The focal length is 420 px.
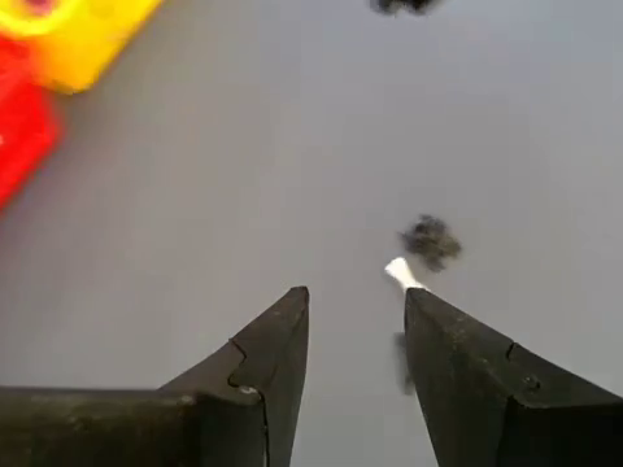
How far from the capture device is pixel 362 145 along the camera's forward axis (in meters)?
0.256

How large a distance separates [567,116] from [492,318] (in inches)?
6.16

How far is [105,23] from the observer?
9.40 inches

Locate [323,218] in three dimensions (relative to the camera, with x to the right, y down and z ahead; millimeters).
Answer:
(7, -8, 234)

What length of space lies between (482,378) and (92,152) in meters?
0.240

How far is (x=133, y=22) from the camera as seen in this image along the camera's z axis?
0.266m

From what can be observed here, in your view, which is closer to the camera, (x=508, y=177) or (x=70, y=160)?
(x=70, y=160)

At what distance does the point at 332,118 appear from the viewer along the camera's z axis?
26.2cm

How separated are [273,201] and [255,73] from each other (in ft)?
0.309

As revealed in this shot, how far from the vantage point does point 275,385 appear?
6.5cm

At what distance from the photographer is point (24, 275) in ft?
0.676

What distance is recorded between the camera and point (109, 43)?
9.90 inches

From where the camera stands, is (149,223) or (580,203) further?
(580,203)

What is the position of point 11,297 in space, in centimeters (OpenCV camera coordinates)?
(-14.7, 3.2, 20.1)

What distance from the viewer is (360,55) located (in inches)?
11.24

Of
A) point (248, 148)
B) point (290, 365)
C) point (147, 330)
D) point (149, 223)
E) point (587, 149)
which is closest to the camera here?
point (290, 365)

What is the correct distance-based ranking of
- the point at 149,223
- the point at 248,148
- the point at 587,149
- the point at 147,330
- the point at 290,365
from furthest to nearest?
the point at 587,149
the point at 248,148
the point at 149,223
the point at 147,330
the point at 290,365

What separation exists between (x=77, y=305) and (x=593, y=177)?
304 millimetres

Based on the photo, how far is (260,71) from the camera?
0.891ft

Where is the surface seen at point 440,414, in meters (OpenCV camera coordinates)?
(0.025, 0.035, 0.081)

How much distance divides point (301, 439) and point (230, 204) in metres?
0.124

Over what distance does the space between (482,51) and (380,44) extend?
0.073 metres

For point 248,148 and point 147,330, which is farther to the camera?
point 248,148
